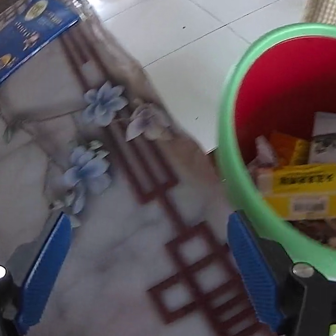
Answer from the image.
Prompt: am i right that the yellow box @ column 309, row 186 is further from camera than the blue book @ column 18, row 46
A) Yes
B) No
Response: B) No

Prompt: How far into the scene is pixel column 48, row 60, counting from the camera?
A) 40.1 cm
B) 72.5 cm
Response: A) 40.1 cm

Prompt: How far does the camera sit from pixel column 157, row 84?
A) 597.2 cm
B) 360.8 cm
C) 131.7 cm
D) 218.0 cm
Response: C) 131.7 cm

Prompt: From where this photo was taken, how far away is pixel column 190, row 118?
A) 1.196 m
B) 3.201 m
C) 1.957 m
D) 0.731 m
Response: A) 1.196 m

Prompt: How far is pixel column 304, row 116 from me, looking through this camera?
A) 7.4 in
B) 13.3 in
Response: B) 13.3 in

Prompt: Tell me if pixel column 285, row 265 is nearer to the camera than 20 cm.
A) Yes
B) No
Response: A) Yes

